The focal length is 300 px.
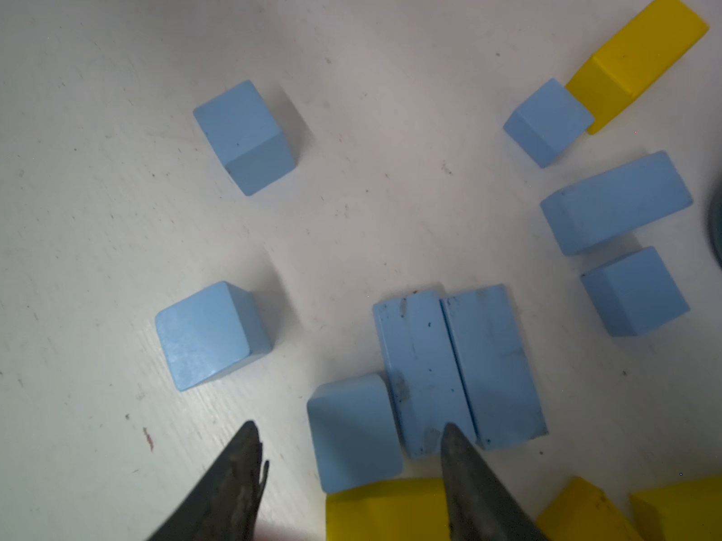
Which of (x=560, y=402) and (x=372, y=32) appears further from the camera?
(x=372, y=32)

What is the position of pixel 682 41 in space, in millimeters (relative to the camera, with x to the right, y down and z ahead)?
(156, -104, 150)

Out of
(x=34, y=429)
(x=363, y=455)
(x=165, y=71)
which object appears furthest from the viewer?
(x=165, y=71)

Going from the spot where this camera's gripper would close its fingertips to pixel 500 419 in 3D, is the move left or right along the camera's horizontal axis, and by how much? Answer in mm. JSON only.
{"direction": "right", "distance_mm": 60}

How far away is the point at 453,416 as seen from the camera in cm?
12.9

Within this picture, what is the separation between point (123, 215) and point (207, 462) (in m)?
0.12

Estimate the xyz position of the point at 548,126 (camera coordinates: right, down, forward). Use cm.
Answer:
(9.5, -6.8, 15.6)

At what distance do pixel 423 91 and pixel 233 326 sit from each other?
15.3 cm

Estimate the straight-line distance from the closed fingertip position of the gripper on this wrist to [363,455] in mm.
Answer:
22

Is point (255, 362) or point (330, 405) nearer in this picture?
point (330, 405)

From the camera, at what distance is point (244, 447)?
8.1cm

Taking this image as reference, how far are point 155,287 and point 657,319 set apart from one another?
23.4 centimetres

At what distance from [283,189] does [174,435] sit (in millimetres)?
120

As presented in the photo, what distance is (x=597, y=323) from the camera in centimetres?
15.2

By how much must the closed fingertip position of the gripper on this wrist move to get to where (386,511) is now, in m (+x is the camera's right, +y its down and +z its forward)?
(0.012, 0.039, 0.026)

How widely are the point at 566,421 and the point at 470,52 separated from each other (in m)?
0.19

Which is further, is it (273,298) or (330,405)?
(273,298)

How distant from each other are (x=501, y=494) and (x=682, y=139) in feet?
0.70

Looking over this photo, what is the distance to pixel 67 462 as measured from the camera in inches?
5.17

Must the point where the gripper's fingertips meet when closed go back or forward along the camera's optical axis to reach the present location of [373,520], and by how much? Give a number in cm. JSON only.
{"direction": "forward", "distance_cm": 2.5}

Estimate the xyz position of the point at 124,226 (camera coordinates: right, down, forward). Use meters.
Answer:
(-0.121, -0.021, 0.151)

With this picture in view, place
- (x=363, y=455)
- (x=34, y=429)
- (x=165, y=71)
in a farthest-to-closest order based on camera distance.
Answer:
(x=165, y=71) > (x=34, y=429) > (x=363, y=455)

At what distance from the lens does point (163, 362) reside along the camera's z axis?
0.460ft

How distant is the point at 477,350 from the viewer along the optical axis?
13.4 cm

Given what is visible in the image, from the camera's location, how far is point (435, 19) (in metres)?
0.18

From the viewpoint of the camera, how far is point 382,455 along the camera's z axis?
11.3cm

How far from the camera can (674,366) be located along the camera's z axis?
14.9cm
